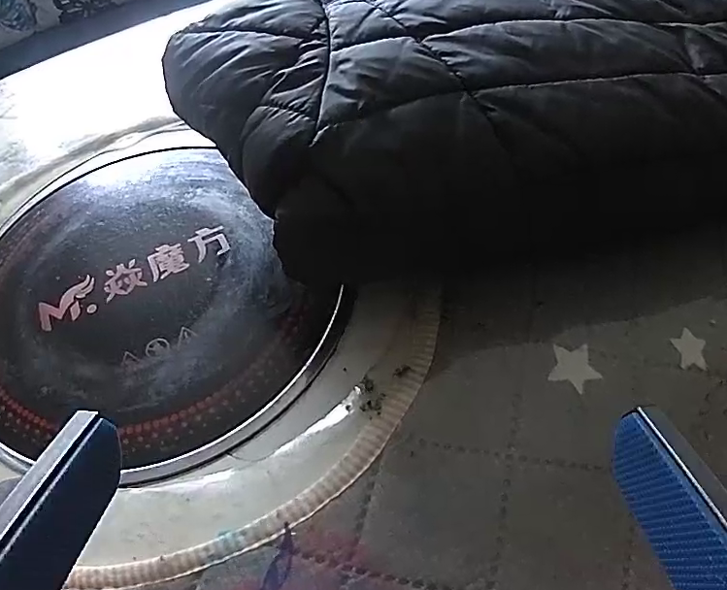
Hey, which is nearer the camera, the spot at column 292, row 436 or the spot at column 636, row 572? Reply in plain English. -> The closer one is the spot at column 636, row 572.
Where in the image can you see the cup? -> I can't spot any cup.
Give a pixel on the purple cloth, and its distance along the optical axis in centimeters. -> This image doesn't seem to have a purple cloth in it.
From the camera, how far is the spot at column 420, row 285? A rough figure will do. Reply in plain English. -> I'd estimate 27 cm.
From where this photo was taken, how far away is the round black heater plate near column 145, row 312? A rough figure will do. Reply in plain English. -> Estimated at 27 cm.
